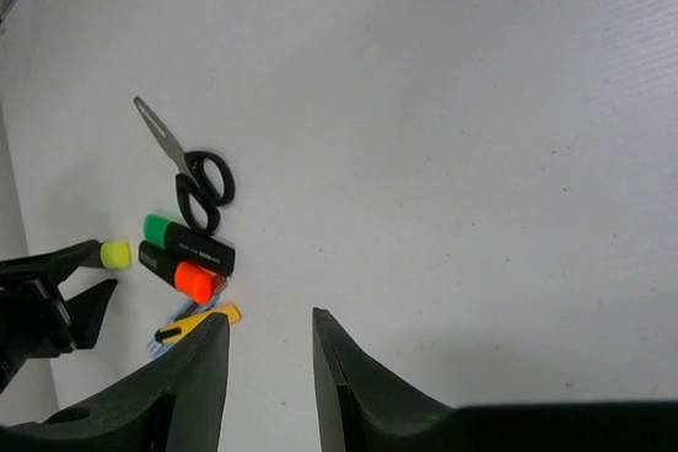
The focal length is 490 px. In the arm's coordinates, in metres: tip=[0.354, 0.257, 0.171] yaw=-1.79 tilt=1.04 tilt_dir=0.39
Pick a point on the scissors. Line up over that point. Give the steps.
Scissors: at (195, 187)
Going straight down, the gripper lands at: (470, 274)
Offset right in the image ≈ -0.214 m
Offset up in the image ≈ 0.054 m
Image right, in the arm's axes = (cos(yaw), sin(yaw)) = (cos(-1.79), sin(-1.79)) = (-0.217, -0.976)
Image up, in the arm's axes = (-sin(yaw), cos(yaw)) = (0.976, -0.217)
Move = offset right × image right + offset up × image up = -0.214 × (-0.217, -0.976) + 0.054 × (0.976, -0.217) = (0.099, 0.197) m
Target = tip + move = (0.354, 0.257) + (0.099, 0.197) = (0.453, 0.454) m
Length of the move = √(0.099² + 0.197²) = 0.220 m
Lined up already (within 0.02 m)? 0.220 ≥ 0.02, so no
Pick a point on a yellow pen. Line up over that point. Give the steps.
Yellow pen: at (168, 331)
Going straight down, the gripper lands at: (470, 274)
Offset right in the image ≈ -0.252 m
Offset up in the image ≈ -0.066 m
Image right, in the arm's axes = (cos(yaw), sin(yaw)) = (cos(-1.79), sin(-1.79)) = (-0.217, -0.976)
Image up, in the arm's axes = (-sin(yaw), cos(yaw)) = (0.976, -0.217)
Move = offset right × image right + offset up × image up = -0.252 × (-0.217, -0.976) + (-0.066) × (0.976, -0.217) = (-0.010, 0.260) m
Target = tip + move = (0.354, 0.257) + (-0.010, 0.260) = (0.344, 0.517) m
Length of the move = √((-0.010)² + 0.260²) = 0.260 m
Lined up already (within 0.02 m)? 0.260 ≥ 0.02, so no
